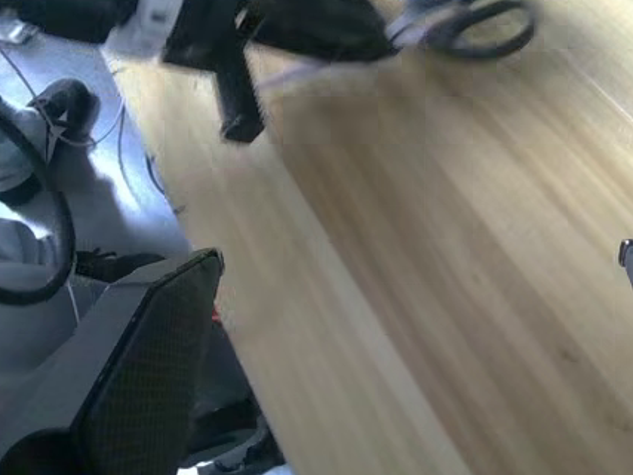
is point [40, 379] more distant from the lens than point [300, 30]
No
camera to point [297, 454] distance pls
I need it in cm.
23.2 cm
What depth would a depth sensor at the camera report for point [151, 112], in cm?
31.7 cm
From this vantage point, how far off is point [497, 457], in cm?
21.6 cm
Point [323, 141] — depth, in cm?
28.7 cm
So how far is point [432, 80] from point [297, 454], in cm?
18.4 cm
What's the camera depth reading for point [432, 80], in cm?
28.6 cm
